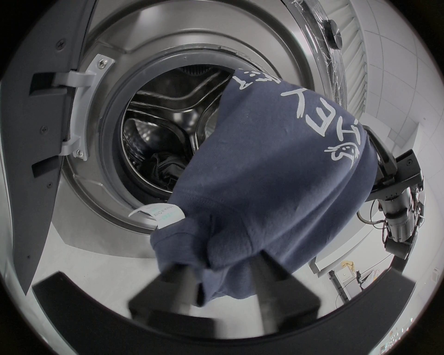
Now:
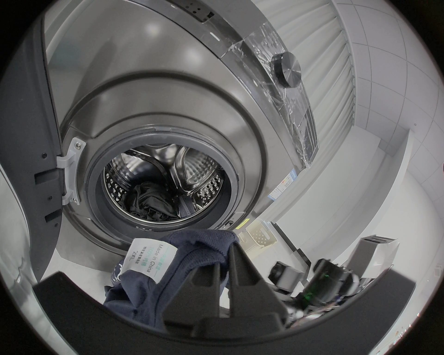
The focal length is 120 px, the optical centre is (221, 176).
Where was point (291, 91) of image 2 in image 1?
[335, 53]
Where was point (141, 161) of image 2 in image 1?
[159, 129]
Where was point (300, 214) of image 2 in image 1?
hidden
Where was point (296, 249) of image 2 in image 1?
hidden
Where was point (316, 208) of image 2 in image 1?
hidden
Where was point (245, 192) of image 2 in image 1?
hidden
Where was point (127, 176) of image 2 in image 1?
[140, 149]
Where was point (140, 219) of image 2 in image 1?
[160, 189]
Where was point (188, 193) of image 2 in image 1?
hidden
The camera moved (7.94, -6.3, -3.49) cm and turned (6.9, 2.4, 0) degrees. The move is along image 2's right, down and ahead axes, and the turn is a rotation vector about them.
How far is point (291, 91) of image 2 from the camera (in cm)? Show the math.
Same point in image 1: (335, 53)
Lens distortion: too large to triangulate
Depth by eye ≈ 16.3 cm
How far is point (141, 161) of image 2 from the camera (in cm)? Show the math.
Same point in image 1: (159, 129)
Lens distortion: too large to triangulate
Depth by eye ≈ 42.0 cm
